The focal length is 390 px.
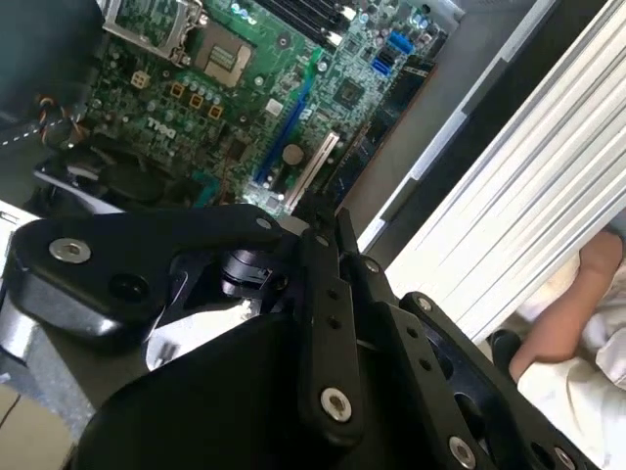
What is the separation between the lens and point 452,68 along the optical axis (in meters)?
0.298

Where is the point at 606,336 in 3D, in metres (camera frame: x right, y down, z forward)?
(0.576, 0.199, 0.747)

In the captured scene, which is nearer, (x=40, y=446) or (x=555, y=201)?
(x=555, y=201)

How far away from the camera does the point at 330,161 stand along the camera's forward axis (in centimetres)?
37.1

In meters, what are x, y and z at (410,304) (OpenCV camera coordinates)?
(0.029, 0.020, 0.113)

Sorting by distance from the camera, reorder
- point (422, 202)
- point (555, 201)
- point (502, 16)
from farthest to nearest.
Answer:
point (555, 201) > point (502, 16) > point (422, 202)

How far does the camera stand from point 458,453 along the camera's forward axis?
0.063 meters

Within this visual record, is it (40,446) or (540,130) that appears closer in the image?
(540,130)

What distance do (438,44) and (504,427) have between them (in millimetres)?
331

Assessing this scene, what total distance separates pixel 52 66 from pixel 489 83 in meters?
0.293

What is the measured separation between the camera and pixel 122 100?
13.59 inches

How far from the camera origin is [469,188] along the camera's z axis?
0.415 m

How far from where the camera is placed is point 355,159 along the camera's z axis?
157mm

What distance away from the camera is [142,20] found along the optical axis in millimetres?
314

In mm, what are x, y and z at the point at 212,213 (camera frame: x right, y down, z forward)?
(-26, -5, 102)

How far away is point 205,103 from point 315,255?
0.287 meters

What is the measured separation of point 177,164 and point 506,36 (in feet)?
0.962

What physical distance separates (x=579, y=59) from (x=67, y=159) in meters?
0.440

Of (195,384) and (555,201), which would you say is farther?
(555,201)

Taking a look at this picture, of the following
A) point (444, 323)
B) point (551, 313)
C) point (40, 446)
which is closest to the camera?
point (444, 323)

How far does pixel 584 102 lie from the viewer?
37.7 centimetres

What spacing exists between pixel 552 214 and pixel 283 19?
357 mm

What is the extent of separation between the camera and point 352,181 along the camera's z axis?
0.153 m
